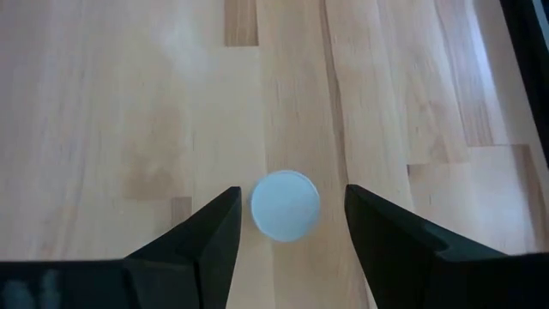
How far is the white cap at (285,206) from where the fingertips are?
About 10 millimeters

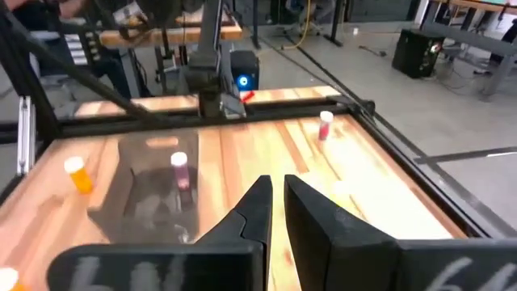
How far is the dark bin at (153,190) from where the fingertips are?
About 417 millimeters

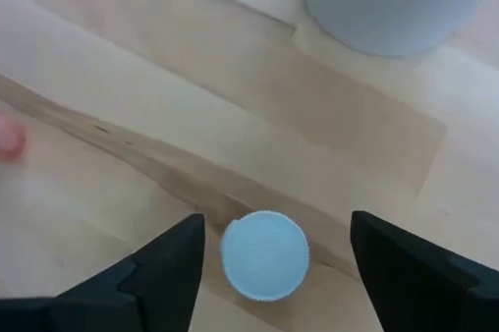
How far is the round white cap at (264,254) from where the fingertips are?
About 20 millimeters

